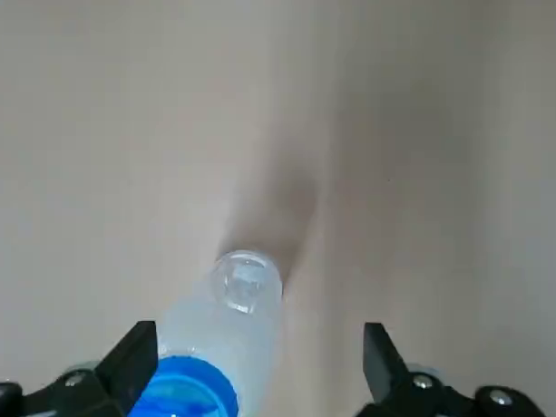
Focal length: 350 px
(1) Range to the point at (x=84, y=91)?
[A] 141mm [B] 285mm [C] 200mm [D] 405mm
Solution: [D]
(2) Could you work out the distance between the point at (x=84, y=91) and the point at (x=405, y=252)?
[A] 3528mm [B] 1727mm [C] 414mm [D] 846mm
Solution: [C]
(3) what depth is the point at (x=37, y=220) at
[A] 419mm [B] 745mm
Solution: [A]
(4) How far does the point at (x=147, y=227) lie from the point of view of this shot?
[A] 684mm [B] 414mm
Solution: [B]
(5) i need the depth for the point at (x=400, y=276)
[A] 407mm [B] 89mm [C] 191mm [D] 867mm
Solution: [A]
(6) From the camera, how far is the point at (x=127, y=398)?
[A] 221mm [B] 116mm
Solution: [B]
